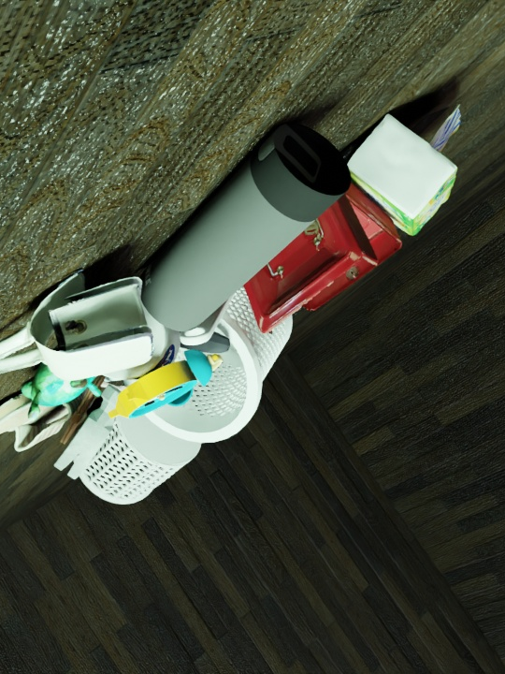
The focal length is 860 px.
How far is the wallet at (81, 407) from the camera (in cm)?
116.5
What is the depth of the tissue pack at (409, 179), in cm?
103.5
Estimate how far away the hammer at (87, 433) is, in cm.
123.5
